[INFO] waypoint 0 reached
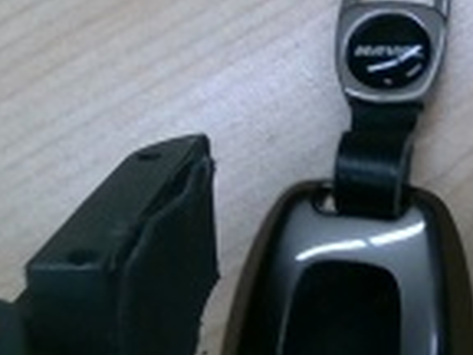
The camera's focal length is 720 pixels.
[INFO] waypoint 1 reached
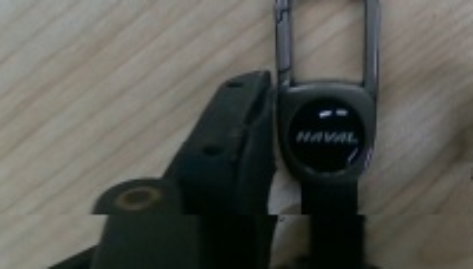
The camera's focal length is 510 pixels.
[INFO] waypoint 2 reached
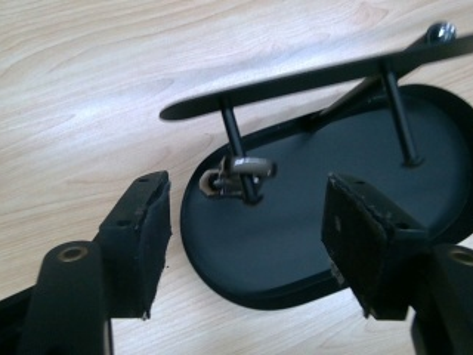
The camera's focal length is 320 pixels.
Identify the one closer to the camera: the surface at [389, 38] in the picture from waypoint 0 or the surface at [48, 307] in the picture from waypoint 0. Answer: The surface at [48, 307] in the picture from waypoint 0
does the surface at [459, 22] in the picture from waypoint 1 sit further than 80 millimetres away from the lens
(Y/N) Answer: Y
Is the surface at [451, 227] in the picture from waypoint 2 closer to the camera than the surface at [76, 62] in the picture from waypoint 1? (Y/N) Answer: N
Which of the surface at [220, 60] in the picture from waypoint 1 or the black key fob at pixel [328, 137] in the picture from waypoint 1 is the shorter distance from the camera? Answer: The black key fob at pixel [328, 137] in the picture from waypoint 1
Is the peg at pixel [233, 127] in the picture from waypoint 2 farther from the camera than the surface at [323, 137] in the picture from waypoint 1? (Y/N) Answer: Y
